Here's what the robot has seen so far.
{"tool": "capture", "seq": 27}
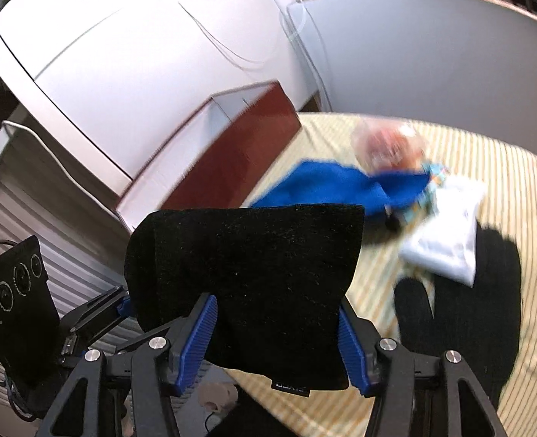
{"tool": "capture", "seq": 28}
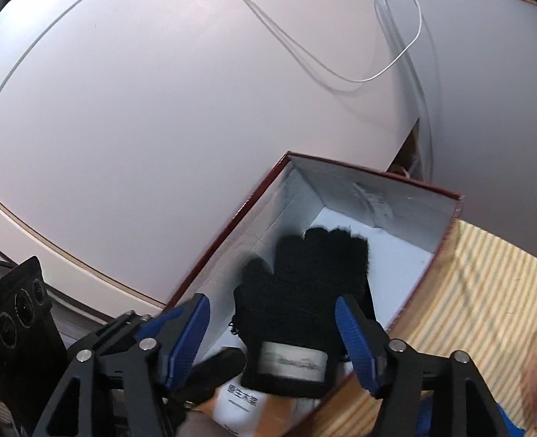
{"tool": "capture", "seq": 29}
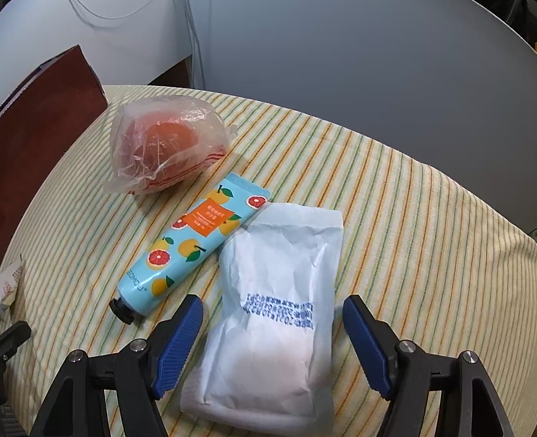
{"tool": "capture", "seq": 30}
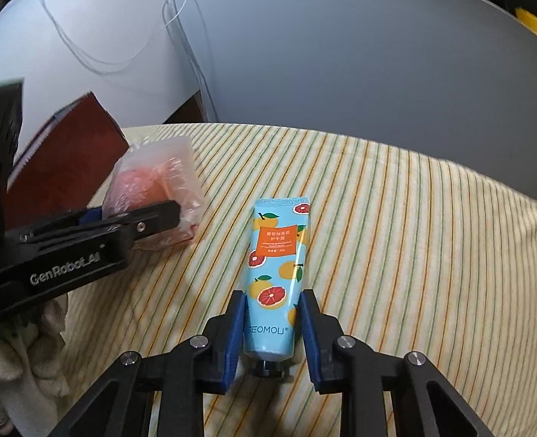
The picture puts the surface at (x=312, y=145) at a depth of 18cm.
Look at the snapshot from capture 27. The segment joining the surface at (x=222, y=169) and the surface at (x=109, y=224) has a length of 36cm.
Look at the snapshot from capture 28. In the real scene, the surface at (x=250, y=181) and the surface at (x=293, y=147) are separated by 7cm, point to point.
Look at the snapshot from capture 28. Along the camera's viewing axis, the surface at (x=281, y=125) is 26cm out.
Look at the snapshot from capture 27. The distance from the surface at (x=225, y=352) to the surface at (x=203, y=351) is 3cm.
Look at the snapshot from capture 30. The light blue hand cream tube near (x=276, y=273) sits 12cm from the camera.
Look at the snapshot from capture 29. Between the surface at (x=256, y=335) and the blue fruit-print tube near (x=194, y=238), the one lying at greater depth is the blue fruit-print tube near (x=194, y=238).
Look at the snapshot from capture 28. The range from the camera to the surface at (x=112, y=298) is 21cm.
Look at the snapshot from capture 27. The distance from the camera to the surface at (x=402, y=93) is 52cm.
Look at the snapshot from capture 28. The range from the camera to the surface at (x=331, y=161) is 20cm.
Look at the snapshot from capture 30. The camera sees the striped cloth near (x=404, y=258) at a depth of 12cm.
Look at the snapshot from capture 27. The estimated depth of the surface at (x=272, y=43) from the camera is 51cm.
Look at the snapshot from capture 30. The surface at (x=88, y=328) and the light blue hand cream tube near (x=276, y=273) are 16cm apart.
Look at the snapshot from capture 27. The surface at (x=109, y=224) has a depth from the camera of 46cm.
